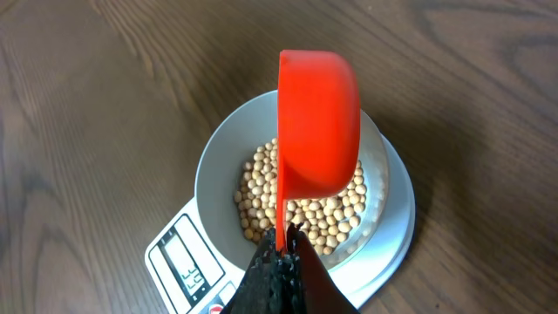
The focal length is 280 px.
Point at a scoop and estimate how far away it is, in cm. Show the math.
Pixel: (318, 103)
Edges: (278, 150), (358, 151)
Span in pixels = sqrt((358 - 278)**2 + (151 - 150)**2) = 80 px
True span ~ 2.8 cm
Depth = focal length * true span / span in pixels = 280 * 2.8 / 80 = 9.8 cm
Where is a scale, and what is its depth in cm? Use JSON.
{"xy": [196, 278], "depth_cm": 23.1}
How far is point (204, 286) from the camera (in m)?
0.226
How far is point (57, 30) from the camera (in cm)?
50.5
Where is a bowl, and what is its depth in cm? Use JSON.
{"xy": [247, 130], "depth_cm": 20.9}
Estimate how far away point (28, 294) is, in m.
0.304
